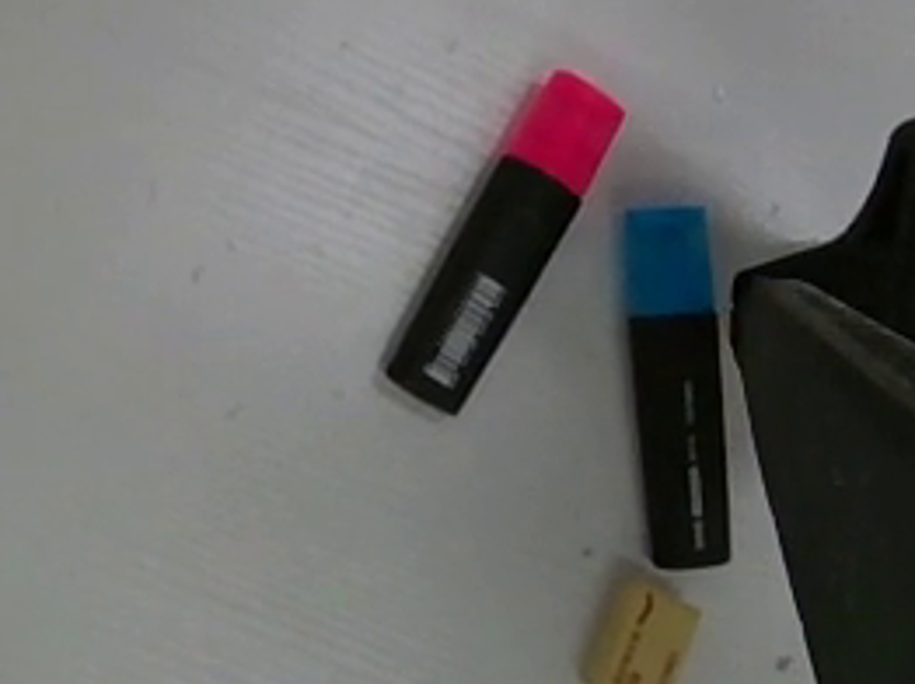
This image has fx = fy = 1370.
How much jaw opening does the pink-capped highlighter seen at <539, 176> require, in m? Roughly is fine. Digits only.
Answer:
0.03
